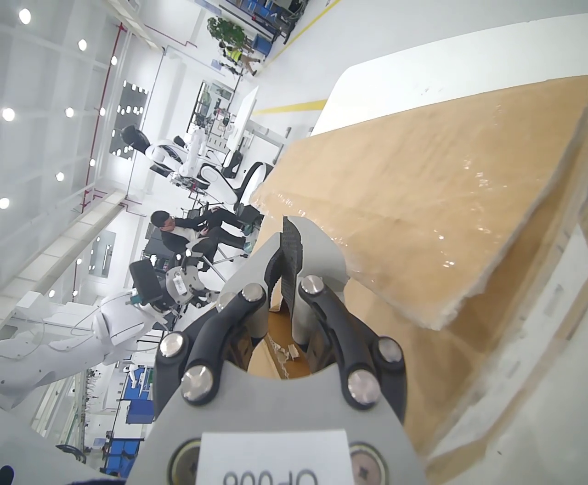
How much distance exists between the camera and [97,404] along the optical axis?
474.9 centimetres

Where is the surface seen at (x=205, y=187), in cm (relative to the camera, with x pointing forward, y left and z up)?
(229.0, 80.3, 50.6)

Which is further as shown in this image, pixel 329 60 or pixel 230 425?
pixel 329 60

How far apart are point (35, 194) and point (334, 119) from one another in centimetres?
657.4

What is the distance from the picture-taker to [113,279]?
6.033 meters

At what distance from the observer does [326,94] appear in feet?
6.645

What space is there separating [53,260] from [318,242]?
707.3 cm

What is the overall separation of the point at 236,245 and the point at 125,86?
647.9 cm

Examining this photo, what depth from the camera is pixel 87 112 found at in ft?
17.172

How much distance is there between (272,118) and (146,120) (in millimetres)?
4460

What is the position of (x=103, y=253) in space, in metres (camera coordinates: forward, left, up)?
(5.867, 4.810, -0.477)

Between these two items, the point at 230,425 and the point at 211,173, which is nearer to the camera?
the point at 230,425

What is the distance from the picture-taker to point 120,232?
5.946 m

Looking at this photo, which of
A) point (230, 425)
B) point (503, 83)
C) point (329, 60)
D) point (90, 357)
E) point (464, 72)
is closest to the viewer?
point (230, 425)

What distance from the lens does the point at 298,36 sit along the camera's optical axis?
3.501 meters

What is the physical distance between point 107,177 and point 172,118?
2428 millimetres

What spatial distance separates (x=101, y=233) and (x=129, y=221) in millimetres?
751

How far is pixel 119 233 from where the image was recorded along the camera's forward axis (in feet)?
19.494

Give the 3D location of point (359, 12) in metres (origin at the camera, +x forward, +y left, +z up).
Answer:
(1.872, -0.733, 2.086)

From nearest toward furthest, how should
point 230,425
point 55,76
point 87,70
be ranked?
point 230,425, point 55,76, point 87,70

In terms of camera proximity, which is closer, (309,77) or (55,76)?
(309,77)

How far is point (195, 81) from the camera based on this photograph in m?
6.003

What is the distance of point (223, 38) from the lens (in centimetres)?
528.9
